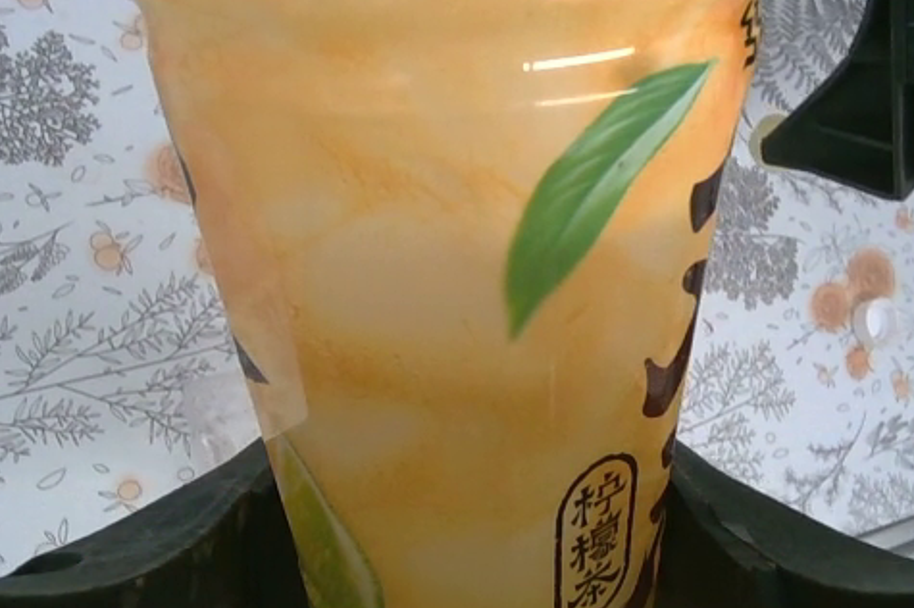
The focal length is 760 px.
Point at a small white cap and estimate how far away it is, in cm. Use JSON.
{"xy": [876, 314], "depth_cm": 46.2}
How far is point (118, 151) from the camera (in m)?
0.32
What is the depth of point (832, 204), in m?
0.47
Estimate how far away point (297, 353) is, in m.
0.07
